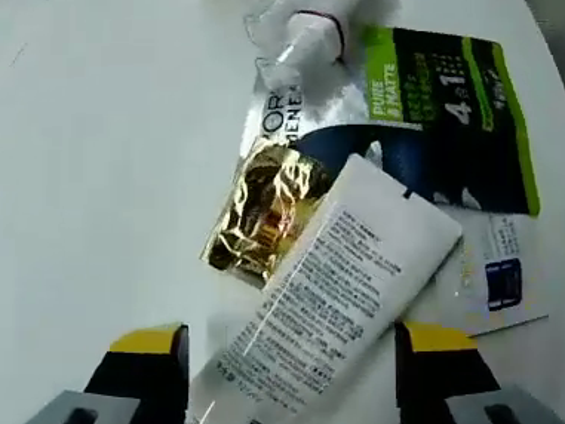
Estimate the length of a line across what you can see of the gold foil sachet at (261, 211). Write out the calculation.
Real size ≈ 6.4 cm
Edges: (224, 270), (300, 152)
Apparent size = √((300 − 224)² + (270 − 152)²) = 140 px
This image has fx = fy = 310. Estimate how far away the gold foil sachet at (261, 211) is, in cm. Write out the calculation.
Depth = focal length × real size / apparent size = 310 × 6.4 / 140 = 14.2 cm
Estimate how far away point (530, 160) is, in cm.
13.1
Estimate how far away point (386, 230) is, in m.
0.12
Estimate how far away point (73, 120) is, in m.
0.19
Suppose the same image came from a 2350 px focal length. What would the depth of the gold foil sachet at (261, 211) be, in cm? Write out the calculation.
Depth = focal length × real size / apparent size = 2350 × 6.4 / 140 = 107.4 cm
